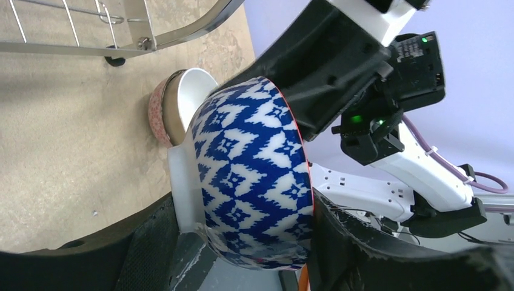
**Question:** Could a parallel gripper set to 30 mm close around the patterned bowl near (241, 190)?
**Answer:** No

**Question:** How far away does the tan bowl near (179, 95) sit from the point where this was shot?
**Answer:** About 0.293 m

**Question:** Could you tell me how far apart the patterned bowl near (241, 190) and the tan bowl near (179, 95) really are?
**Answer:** About 0.219 m

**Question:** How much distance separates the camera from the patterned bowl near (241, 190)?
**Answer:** About 0.106 m

